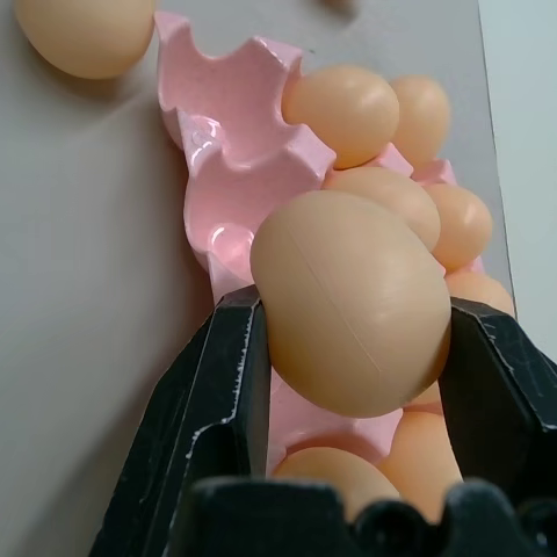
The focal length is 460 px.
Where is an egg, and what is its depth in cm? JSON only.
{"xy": [354, 293], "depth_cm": 8.1}
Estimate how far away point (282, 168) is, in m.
0.152
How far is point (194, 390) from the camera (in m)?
0.064
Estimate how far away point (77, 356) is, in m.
0.124
